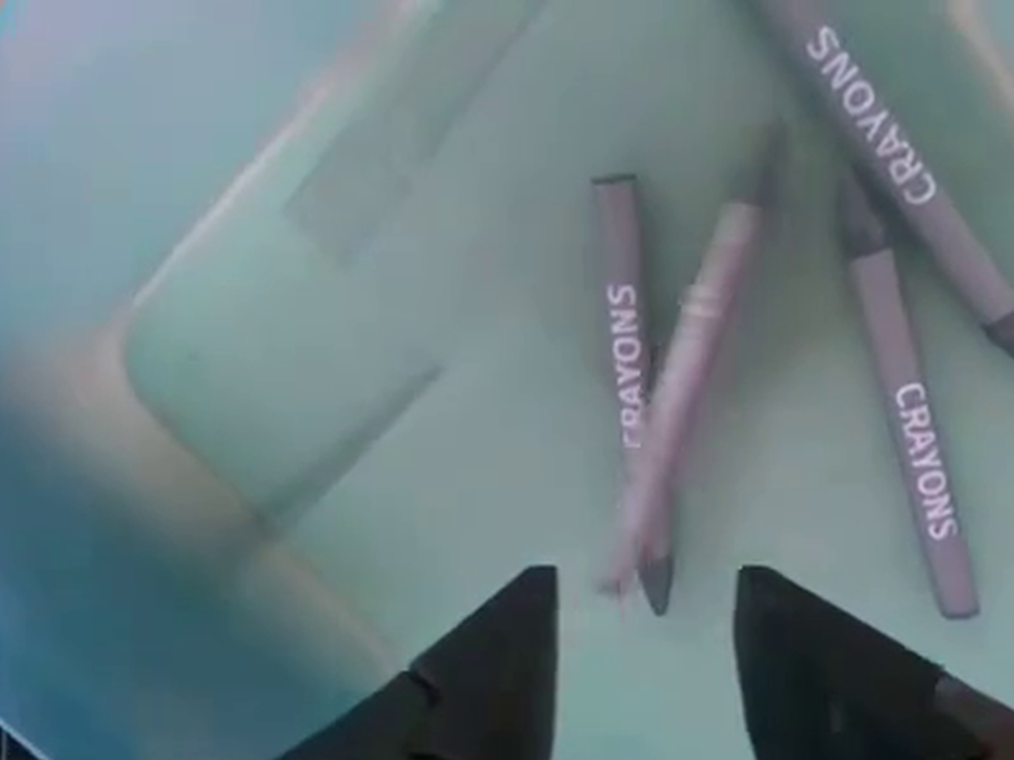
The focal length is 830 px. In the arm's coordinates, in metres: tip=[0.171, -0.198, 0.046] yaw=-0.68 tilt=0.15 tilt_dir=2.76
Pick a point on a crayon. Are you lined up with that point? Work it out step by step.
Crayon: pixel (679, 405)
Going straight down, the gripper lands at: (680, 440)
Gap right in the image ≈ -0.001 m
Gap up in the image ≈ 0.007 m
Image right, in the arm's axes = (cos(yaw), sin(yaw)) = (cos(-0.68), sin(-0.68)) = (0.778, -0.629)
Image up, in the arm's axes = (-sin(yaw), cos(yaw)) = (0.629, 0.778)
Move = gap right · image right + gap up · image up = -0.001 · (0.778, -0.629) + 0.007 · (0.629, 0.778) = (0.004, 0.006) m
New position = tip + move = (0.171, -0.198) + (0.004, 0.006) = (0.175, -0.192) m
Distance to move = √(0.004² + 0.006²) = 0.007 m
Lined up (within 0.02 m)? 0.007 < 0.02, so yes
